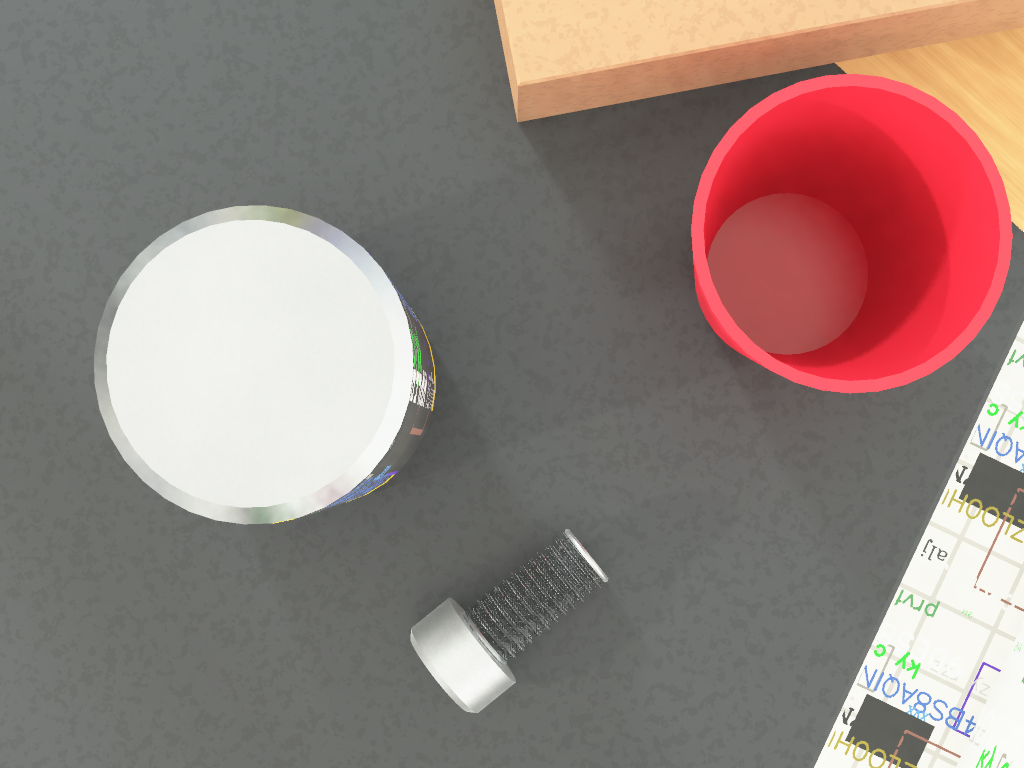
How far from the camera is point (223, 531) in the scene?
0.45m

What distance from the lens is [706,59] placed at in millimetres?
420

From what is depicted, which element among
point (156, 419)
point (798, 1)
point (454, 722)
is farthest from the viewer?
point (454, 722)

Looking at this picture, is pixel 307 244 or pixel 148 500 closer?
pixel 307 244

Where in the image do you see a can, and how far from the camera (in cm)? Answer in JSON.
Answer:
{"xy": [261, 367], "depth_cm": 34.3}

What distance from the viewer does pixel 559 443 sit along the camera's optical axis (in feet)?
1.48

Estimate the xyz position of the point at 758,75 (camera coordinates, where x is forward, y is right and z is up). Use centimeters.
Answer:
(45.4, 7.5, 9.3)

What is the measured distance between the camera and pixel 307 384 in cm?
34.3

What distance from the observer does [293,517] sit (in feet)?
1.13

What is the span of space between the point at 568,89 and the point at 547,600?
5.72 inches

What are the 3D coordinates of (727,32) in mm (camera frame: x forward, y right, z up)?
(410, 59, 96)

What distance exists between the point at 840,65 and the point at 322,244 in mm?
194

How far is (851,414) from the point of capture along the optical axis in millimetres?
453

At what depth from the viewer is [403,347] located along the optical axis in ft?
1.13

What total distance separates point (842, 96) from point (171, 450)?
184 mm

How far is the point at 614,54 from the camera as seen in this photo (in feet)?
1.34

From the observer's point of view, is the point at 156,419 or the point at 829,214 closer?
the point at 156,419

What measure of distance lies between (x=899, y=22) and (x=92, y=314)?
0.25 metres
